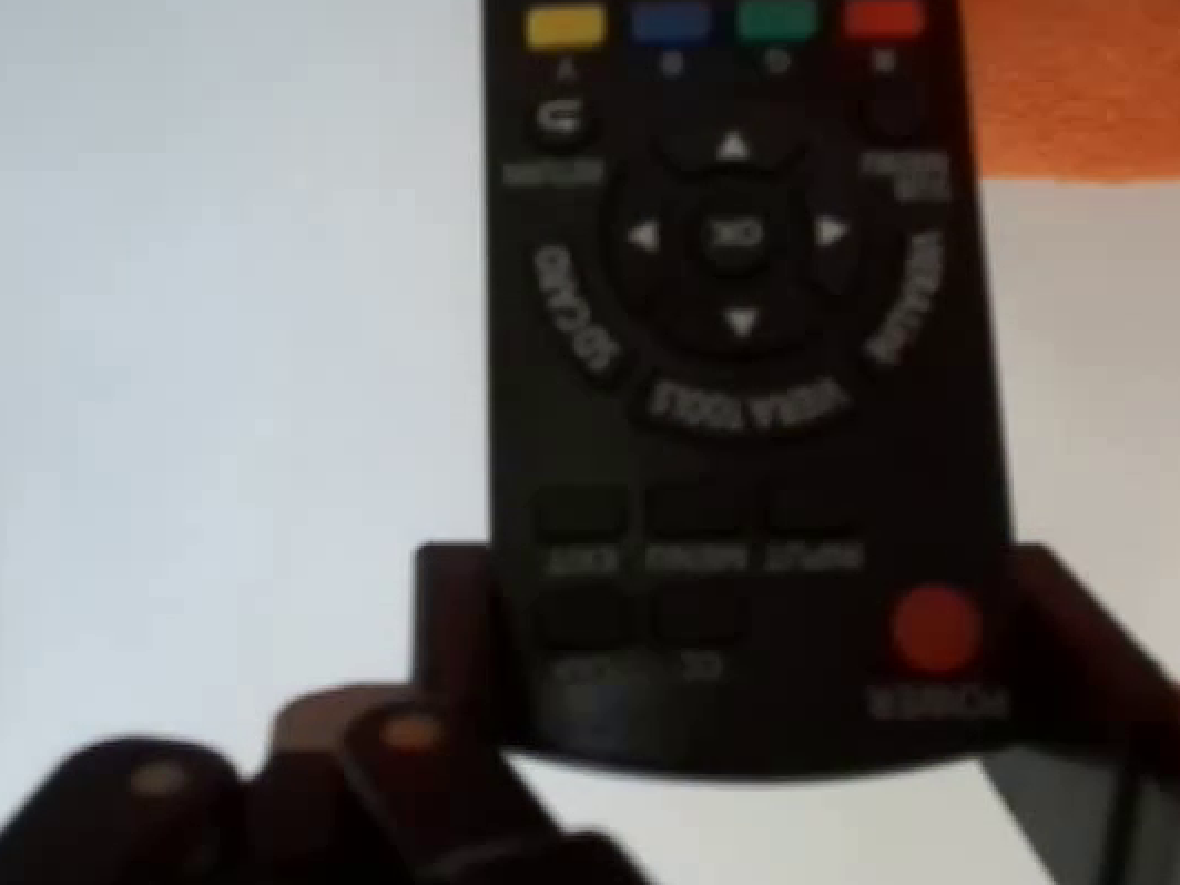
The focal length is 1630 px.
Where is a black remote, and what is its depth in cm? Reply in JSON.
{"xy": [741, 322], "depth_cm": 15.1}
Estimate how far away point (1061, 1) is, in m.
0.23
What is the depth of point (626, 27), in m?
0.16
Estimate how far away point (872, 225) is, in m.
0.15
